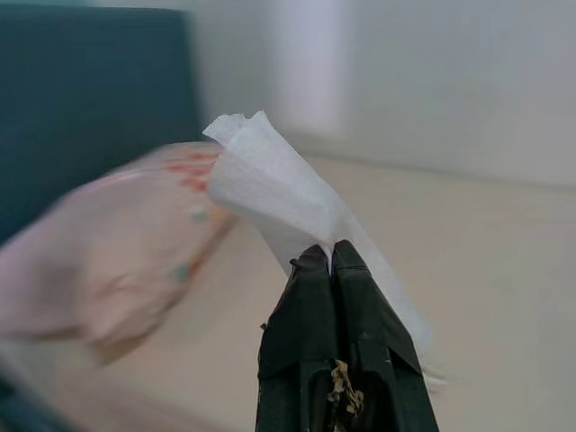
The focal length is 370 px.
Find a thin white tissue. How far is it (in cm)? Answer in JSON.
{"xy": [261, 179], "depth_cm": 11.1}
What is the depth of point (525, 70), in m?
0.883
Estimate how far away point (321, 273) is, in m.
0.083
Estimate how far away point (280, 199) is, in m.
0.109
